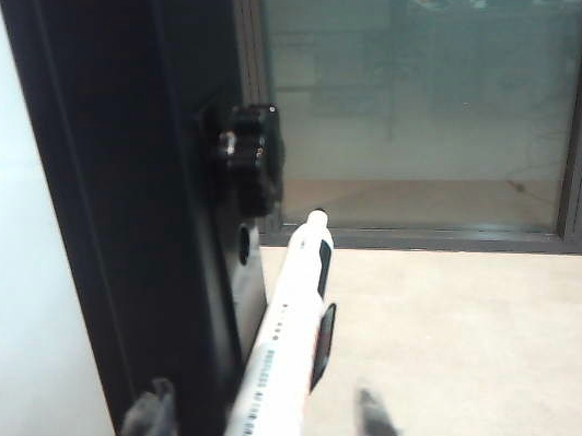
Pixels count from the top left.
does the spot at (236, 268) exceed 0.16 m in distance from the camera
No
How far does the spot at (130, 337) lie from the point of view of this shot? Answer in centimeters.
Approximately 10.2 cm
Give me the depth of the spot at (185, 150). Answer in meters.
Approximately 0.084 m
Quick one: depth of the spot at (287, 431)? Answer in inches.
Approximately 3.7 in
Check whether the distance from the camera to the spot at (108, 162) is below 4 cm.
No
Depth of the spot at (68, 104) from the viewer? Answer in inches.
Approximately 3.2 in
